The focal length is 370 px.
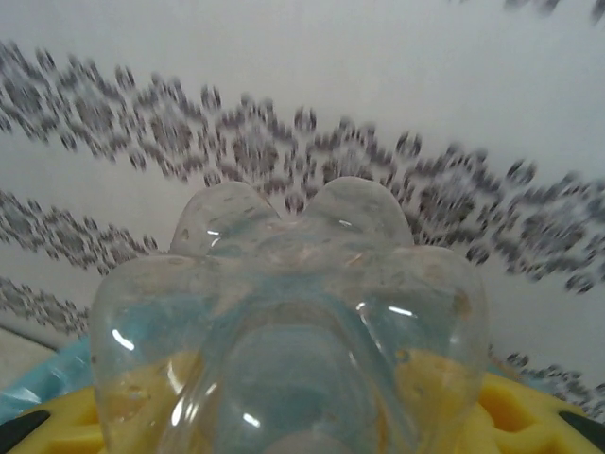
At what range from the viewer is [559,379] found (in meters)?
0.261

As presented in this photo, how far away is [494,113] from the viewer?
0.181 metres

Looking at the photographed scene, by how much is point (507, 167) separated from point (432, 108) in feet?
0.166

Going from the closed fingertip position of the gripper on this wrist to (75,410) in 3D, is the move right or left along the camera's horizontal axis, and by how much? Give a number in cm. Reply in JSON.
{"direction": "left", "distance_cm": 4.0}

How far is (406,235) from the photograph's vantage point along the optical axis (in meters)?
0.227

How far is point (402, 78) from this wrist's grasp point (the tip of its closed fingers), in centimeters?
15.3

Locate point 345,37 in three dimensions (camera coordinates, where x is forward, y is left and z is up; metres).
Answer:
(0.183, -0.021, 0.096)

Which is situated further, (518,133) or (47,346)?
(47,346)

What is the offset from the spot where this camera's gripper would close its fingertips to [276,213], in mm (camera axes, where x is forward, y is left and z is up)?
(160, 18, 47)

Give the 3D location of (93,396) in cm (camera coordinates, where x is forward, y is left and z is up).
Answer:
(6.8, 3.9, -3.1)

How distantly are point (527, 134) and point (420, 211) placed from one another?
0.068 m

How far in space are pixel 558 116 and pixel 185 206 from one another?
23.5 centimetres

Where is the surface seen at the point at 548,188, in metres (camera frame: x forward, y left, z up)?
(0.193, -0.129, 0.022)

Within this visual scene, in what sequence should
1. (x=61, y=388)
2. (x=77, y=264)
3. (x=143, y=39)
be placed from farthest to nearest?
1. (x=77, y=264)
2. (x=143, y=39)
3. (x=61, y=388)

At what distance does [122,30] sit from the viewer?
0.215 metres

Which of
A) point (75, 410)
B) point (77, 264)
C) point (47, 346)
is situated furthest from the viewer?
point (47, 346)

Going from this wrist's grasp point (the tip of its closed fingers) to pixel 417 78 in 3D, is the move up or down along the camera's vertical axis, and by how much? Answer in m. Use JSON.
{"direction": "up", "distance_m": 0.111}

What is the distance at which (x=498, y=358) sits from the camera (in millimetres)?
267

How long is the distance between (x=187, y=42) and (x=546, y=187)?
21.1 centimetres

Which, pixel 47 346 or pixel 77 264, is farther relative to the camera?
pixel 47 346

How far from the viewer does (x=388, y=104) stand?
194 mm

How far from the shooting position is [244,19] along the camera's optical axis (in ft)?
0.630

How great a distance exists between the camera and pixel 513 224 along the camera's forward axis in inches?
8.24

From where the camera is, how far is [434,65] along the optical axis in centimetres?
17.8

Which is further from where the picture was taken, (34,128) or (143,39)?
(34,128)

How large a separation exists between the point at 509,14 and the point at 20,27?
0.281 metres

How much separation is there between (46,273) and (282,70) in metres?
0.346
